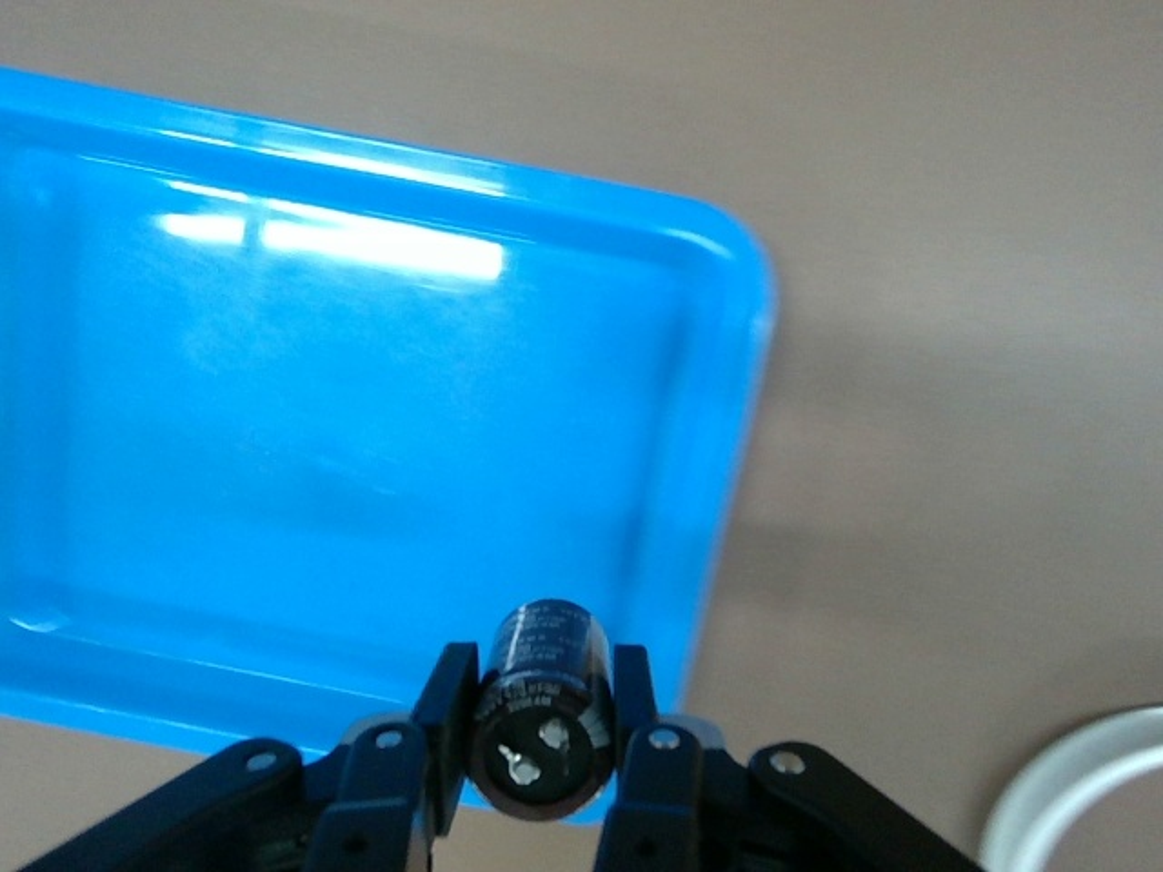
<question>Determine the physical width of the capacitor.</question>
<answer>About 1 in across.</answer>
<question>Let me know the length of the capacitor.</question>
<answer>Roughly 2 in.</answer>
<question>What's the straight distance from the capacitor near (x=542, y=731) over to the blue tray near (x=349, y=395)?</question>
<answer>roughly 8 in</answer>
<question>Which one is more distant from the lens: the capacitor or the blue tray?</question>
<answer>The blue tray sits farther back.</answer>
